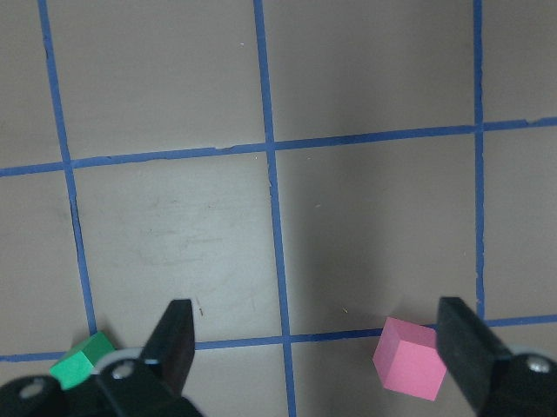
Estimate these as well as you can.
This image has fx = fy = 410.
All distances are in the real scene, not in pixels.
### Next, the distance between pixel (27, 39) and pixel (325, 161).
They're about 36.0 centimeters apart.

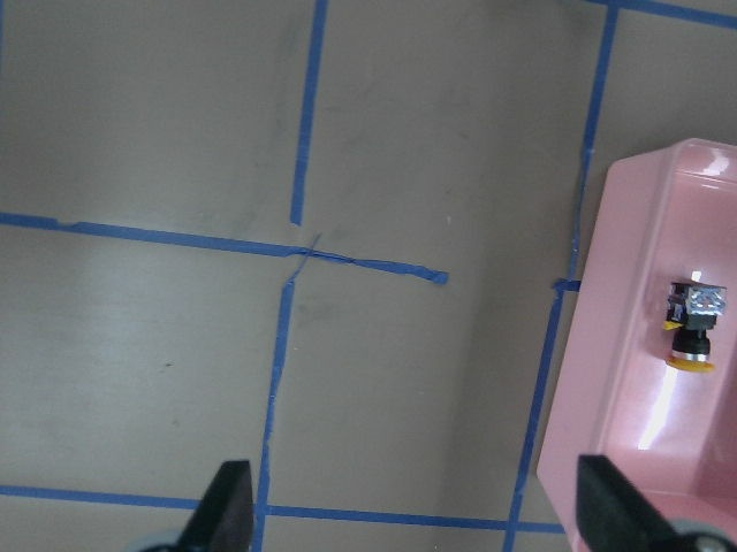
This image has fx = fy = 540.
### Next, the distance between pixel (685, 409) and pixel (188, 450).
They're about 45.6 centimeters apart.

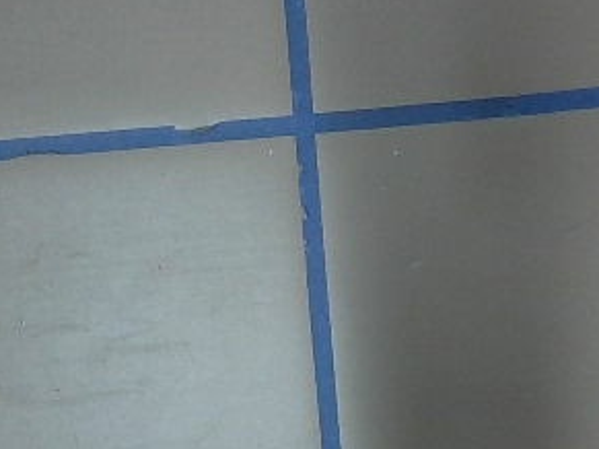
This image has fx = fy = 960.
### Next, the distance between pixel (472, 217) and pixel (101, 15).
They're about 20.3 centimeters apart.

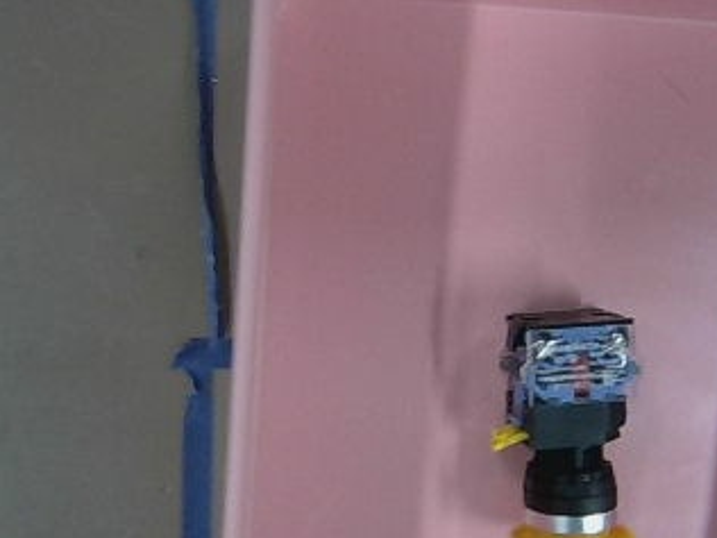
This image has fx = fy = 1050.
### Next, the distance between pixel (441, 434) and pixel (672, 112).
They're about 12.6 centimeters apart.

